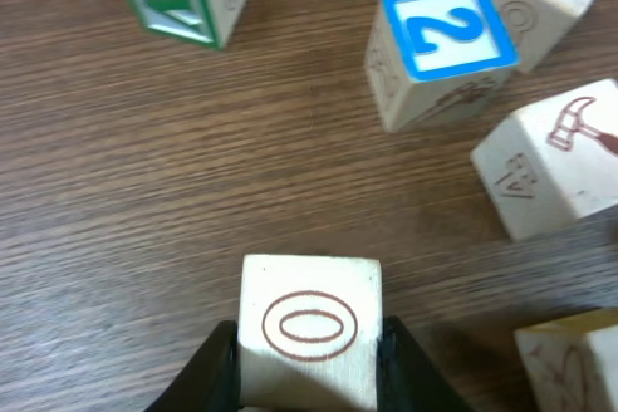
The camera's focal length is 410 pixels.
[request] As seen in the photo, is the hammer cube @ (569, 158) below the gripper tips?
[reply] no
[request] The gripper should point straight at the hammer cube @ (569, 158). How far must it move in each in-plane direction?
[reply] 64 mm to the right and 38 mm up
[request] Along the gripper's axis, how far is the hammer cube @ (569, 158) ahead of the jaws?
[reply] 22 mm
